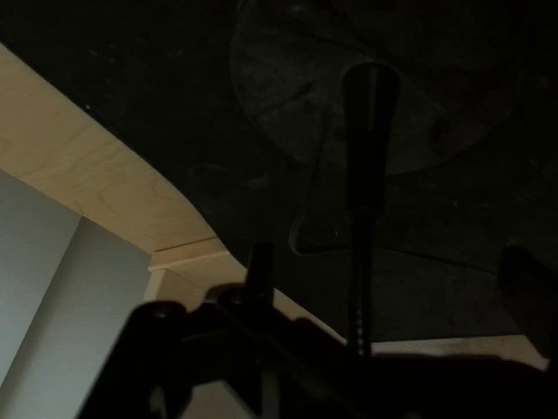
**Work out how far the mic @ [367, 180] is from the camera's viewpoint. Roughly is fine. Don't use digits.**
six inches

**What's the 3D distance the mic @ [367, 180] to the surface at [480, 276]? Roughly is fine. Don't use digits.**
eight inches

**Between the surface at [95, 350] and the surface at [479, 142], which is at greater depth?**
the surface at [95, 350]

**Please tell me whether the surface at [494, 61] or the surface at [480, 276] is farther from the camera.**
the surface at [480, 276]

